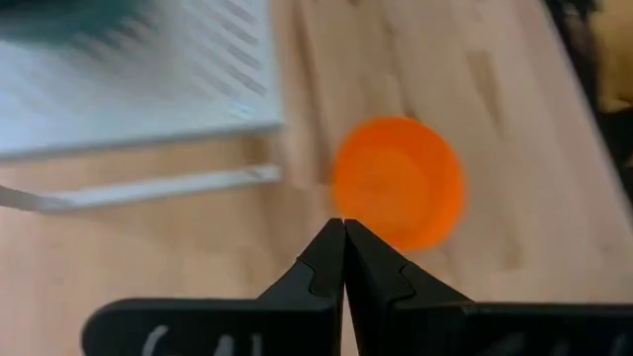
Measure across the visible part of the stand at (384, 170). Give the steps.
Physical size ≈ 12.7 cm
Opposite edges: (341, 145), (459, 216)
Size in the image = √((459 − 341)² + (216 − 145)²) = 138 px
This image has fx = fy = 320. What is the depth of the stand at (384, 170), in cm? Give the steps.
Depth = focal length × physical size / size in the image = 320 × 12.7 / 138 = 29.4 cm
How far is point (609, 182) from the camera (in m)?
0.355
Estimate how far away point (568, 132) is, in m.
0.368
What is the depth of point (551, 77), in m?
0.387
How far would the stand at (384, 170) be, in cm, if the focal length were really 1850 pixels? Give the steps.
Depth = focal length × physical size / size in the image = 1850 × 12.7 / 138 = 170.3 cm
